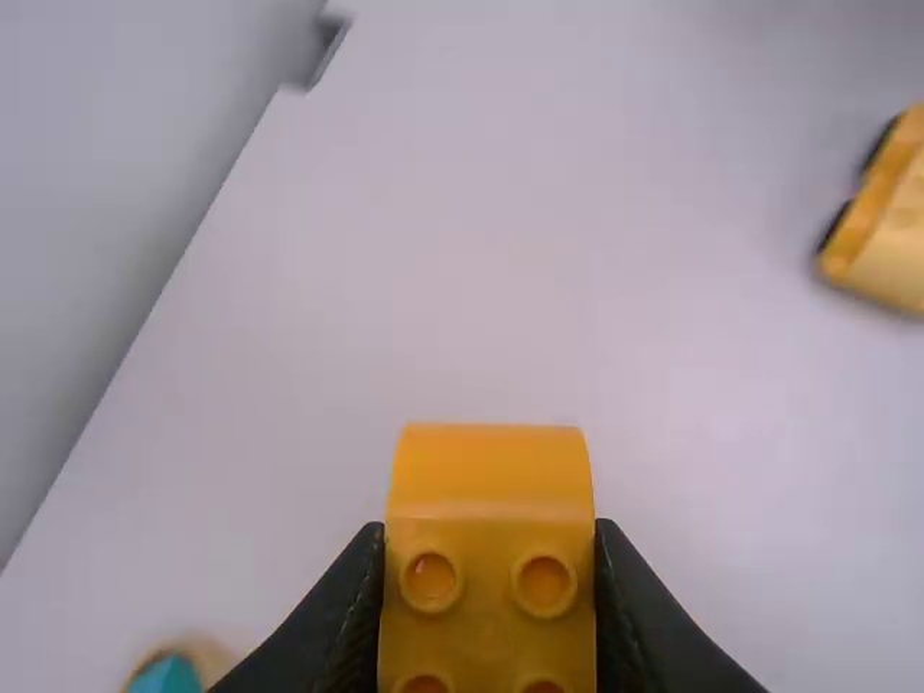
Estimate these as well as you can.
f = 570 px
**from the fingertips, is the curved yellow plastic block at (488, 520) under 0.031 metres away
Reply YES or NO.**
YES.

